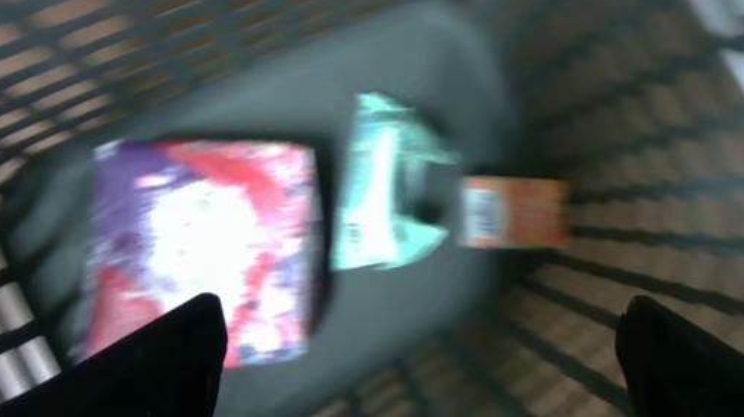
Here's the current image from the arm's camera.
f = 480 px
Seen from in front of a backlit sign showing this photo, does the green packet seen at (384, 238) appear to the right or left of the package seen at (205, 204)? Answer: right
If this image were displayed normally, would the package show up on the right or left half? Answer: left
